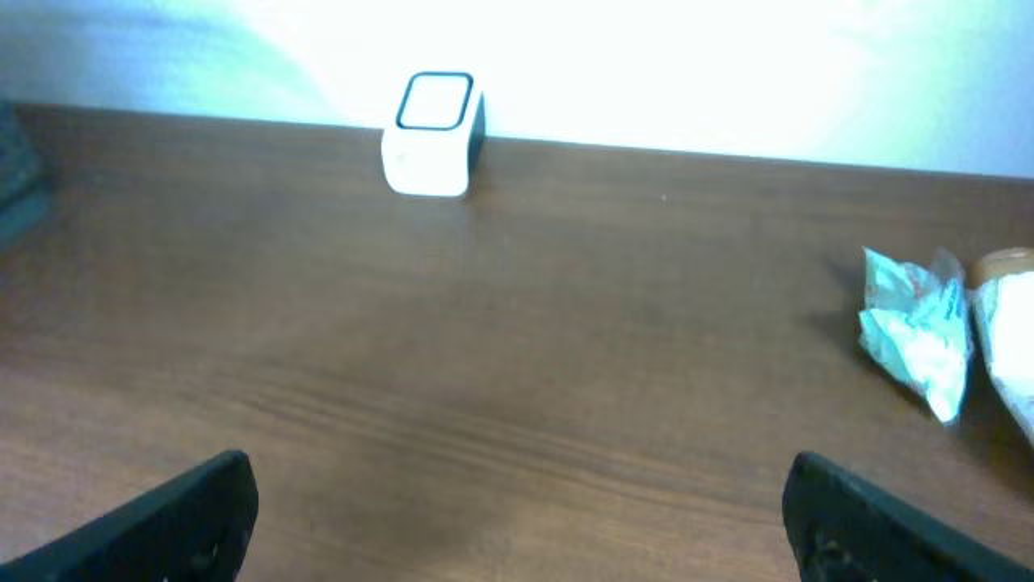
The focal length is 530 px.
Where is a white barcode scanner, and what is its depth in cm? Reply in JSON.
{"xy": [432, 139], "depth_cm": 52.3}
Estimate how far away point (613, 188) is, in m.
0.554
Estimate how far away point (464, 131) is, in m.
0.525
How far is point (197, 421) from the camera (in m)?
0.368
